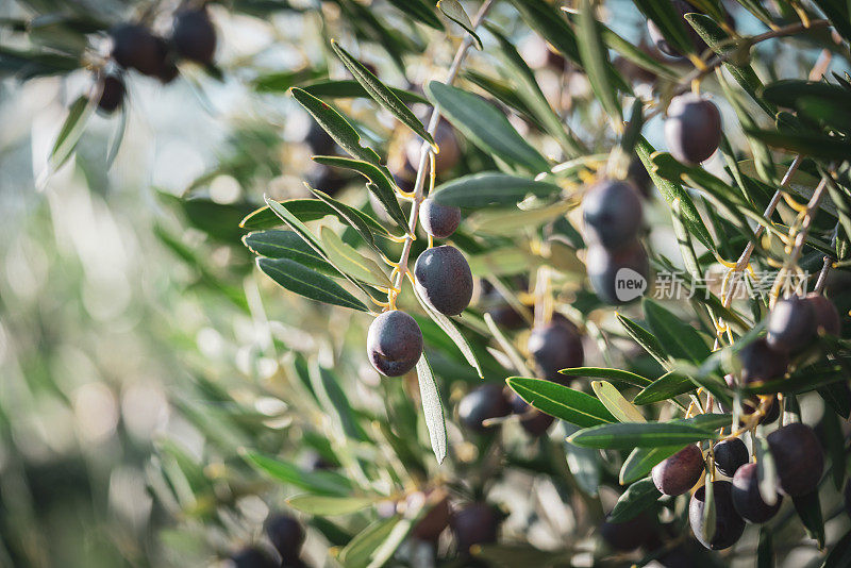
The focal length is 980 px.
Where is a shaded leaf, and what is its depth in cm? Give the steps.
Position in the image: (562, 401)
Edges: (506, 381), (614, 420)
Apparent size = √((614 − 506)² + (420 − 381)²) = 115 px
Physical size ≈ 3.8 cm
Distance = focal length × physical size / apparent size = 980 × 3.8 / 115 = 32.4 cm
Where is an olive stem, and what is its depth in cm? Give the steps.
Position in the image: (799, 238)
Edges: (769, 306), (826, 176)
Apparent size = √((826 − 769)² + (306 − 176)²) = 142 px
Physical size ≈ 4.2 cm
Distance = focal length × physical size / apparent size = 980 × 4.2 / 142 = 29.0 cm
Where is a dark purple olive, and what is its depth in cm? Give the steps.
Position in the image: (797, 458)
Edges: (790, 424), (803, 494)
Apparent size = √((803 − 790)² + (494 − 424)²) = 71 px
Physical size ≈ 2.2 cm
Distance = focal length × physical size / apparent size = 980 × 2.2 / 71 = 30.4 cm
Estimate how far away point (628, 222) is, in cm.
26.5
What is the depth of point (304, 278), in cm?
33.1
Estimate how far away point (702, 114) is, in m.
0.297
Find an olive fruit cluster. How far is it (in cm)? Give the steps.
Position in the image: (614, 240)
Edges: (610, 180), (619, 303)
Apparent size = √((619 − 610)² + (303 − 180)²) = 123 px
Physical size ≈ 3.4 cm
Distance = focal length × physical size / apparent size = 980 × 3.4 / 123 = 27.1 cm
